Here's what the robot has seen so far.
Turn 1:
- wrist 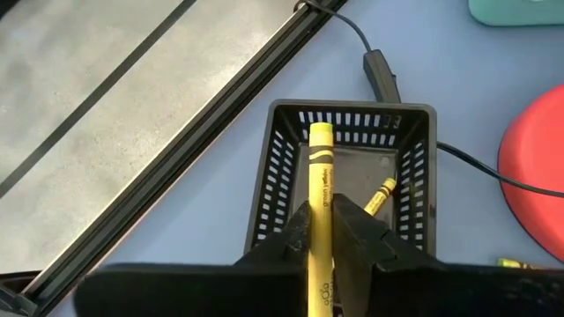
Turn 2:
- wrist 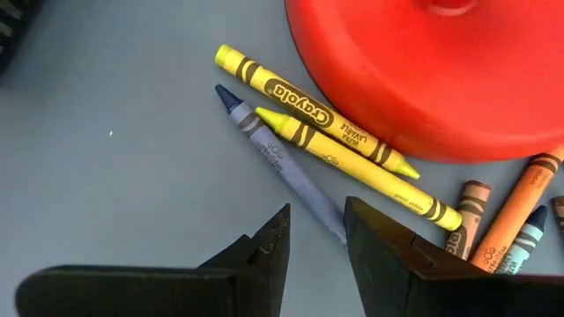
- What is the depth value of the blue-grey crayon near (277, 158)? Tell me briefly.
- The depth is 10.7 centimeters.
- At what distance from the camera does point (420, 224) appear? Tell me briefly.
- I'd estimate 11.5 centimeters.
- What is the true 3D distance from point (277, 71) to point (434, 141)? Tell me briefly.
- Close to 6.3 centimeters.
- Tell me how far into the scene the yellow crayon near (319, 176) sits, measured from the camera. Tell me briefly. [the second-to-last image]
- It's 10.2 centimeters away.
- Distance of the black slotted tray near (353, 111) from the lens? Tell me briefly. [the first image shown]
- 20.0 centimeters.
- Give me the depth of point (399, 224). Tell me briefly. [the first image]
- The depth is 20.9 centimeters.
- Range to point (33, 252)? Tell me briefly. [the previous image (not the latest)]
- Estimated at 122.6 centimeters.
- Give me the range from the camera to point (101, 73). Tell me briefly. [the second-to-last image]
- Estimated at 147.1 centimeters.
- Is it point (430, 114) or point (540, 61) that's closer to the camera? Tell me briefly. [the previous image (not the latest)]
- Point (430, 114).
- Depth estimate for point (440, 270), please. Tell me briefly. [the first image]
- Its depth is about 4.2 centimeters.
